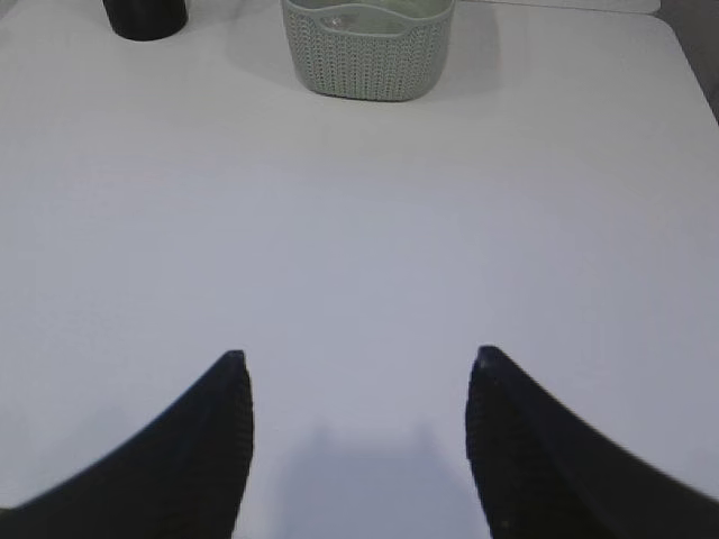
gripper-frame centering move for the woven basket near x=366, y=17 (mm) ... right 16 / up 58
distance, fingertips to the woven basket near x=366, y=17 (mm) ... 390
